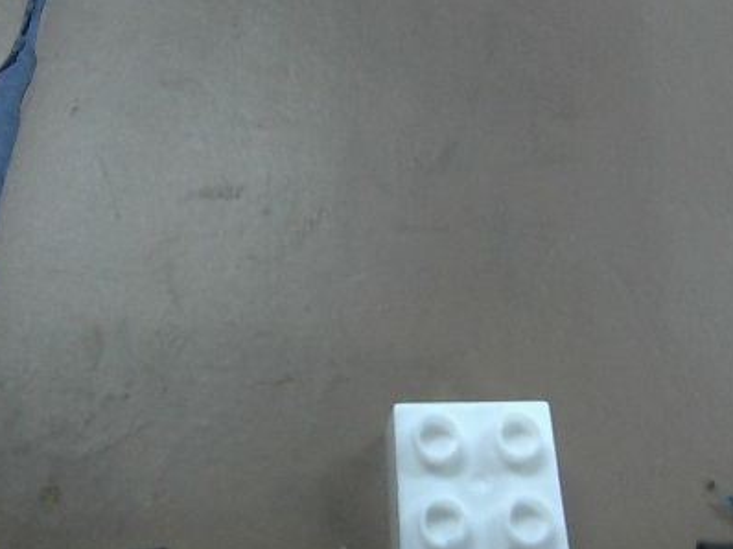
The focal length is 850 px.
Question: what is distance of pixel (x=37, y=275) to the camera
Answer: 20.2 centimeters

Question: Report the depth value at pixel (x=345, y=164).
Answer: 21.9 centimeters

Question: Identify whichever of pixel (x=474, y=11) and pixel (x=481, y=369) lies farther from the camera.
Answer: Pixel (x=474, y=11)

Question: Depth-wise, pixel (x=148, y=35) or pixel (x=244, y=404): which comes first?
Answer: Pixel (x=244, y=404)

Question: Please determine how far apart pixel (x=244, y=404) and pixel (x=474, y=11) are.
Answer: 13.0 centimeters

